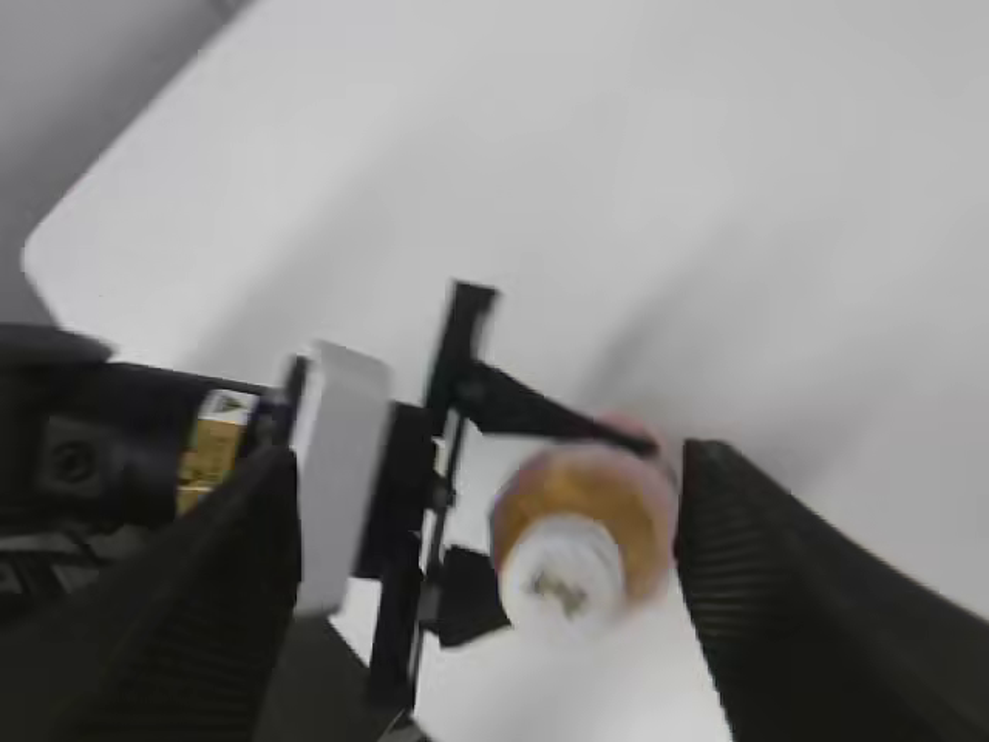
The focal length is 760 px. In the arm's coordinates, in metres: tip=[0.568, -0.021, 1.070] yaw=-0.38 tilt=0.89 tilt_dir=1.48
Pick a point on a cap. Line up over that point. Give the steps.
Cap: at (564, 582)
Spot straight below the gripper: (598, 565)
Error right in the image ≈ -0.009 m
Error up in the image ≈ -0.004 m
Image right, in the arm's axes = (cos(yaw), sin(yaw)) = (cos(-0.38), sin(-0.38)) = (0.929, -0.371)
Image up, in the arm's axes = (-sin(yaw), cos(yaw)) = (0.371, 0.929)
Move = error right · image right + error up · image up = -0.009 · (0.929, -0.371) + (-0.004) · (0.371, 0.929) = (-0.010, 0.000) m
Goal = tip + move = (0.568, -0.021) + (-0.010, 0.000) = (0.558, -0.021) m
Distance to move = √((-0.010)² + 0.000²) = 0.010 m
Lined up to begin with (within 0.02 m)? 0.010 < 0.02, so yes
